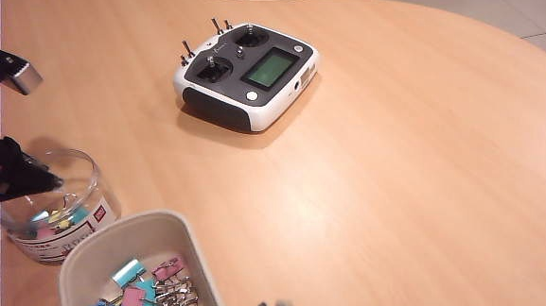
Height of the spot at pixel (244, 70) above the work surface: 0.050m
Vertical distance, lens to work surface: 0.371m
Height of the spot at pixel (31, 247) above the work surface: 0.029m
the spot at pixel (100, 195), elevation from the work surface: 0.045m
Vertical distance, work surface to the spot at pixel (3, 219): 0.054m
